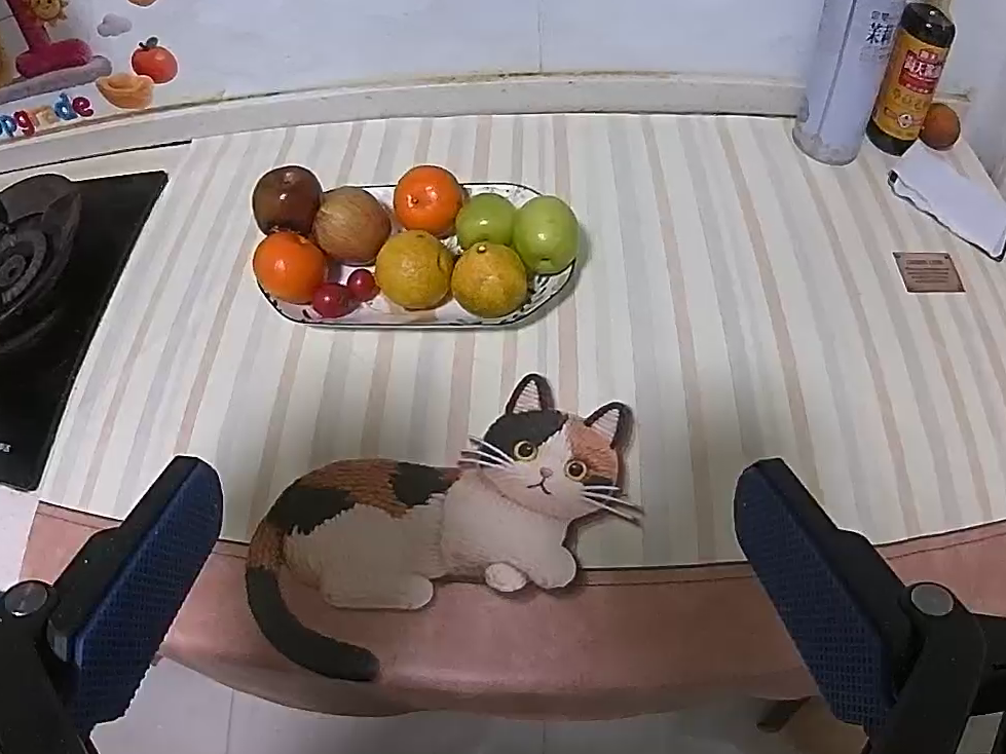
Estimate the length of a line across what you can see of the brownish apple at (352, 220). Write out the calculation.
Physical size: about 6.4 cm
Endpoints: (330, 258), (369, 194)
Size in pixels = sqrt((369 - 330)^2 + (258 - 194)^2) = 75 px
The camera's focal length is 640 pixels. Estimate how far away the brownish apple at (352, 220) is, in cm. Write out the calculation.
Distance = focal length * physical size / size in pixels = 640 * 6.4 / 75 = 54.6 cm
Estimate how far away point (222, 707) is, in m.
0.964
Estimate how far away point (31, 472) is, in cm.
45.6
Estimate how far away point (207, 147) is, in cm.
72.0
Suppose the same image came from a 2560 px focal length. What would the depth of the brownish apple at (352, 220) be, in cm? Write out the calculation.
Distance = focal length * physical size / size in pixels = 2560 * 6.4 / 75 = 218.5 cm
